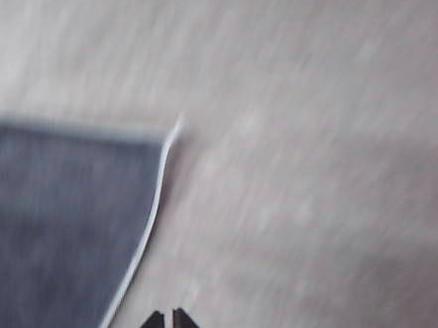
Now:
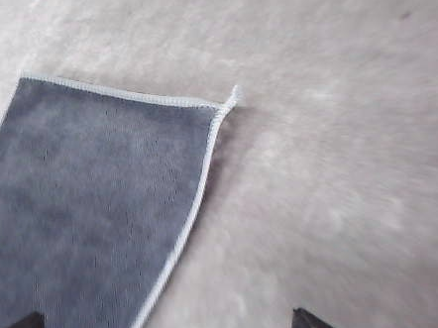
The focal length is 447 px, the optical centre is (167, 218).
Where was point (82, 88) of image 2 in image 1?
[45, 128]
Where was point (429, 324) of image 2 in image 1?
[332, 284]
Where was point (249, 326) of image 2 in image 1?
[201, 304]
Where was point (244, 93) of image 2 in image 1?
[186, 124]
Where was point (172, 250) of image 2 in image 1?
[135, 251]
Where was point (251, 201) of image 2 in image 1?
[197, 208]
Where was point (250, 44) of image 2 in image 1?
[188, 85]
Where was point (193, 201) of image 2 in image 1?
[150, 214]
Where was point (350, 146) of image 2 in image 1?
[269, 160]
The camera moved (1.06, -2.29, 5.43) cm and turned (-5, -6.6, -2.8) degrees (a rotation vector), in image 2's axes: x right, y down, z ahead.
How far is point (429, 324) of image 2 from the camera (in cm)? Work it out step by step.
Match in image 1: (332, 284)
Lens distortion: small
Corrected for the turn = (332, 284) rotated by (5, 6.6, 2.8) degrees = (389, 256)
Shift in y = 256 − 324 = -68 px
Pixels from centre = 256 − 218 = 38 px
Depth = (focal length × move down − pixels from centre × move ahead) / shift = (447 × (-2.29) − 38 × 5.43) / (-68) = (-1023.63 − 206.34) / (-68) = -1229.97 / (-68) = 18.1 cm
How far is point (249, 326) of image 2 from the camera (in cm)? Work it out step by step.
Match in image 1: (201, 304)
Lens distortion: small
Corrected for the turn = (201, 304) rotated by (5, 6.6, 2.8) degrees = (249, 268)
Shift in y = 268 − 326 = -58 px
Pixels from centre = 268 − 218 = 50 px
Depth = (focal length × move down − pixels from centre × move ahead) / shift = (447 × (-2.29) − 50 × 5.43) / (-58) = (-1023.63 − 271.5) / (-58) = -1295.13 / (-58) = 22.3 cm
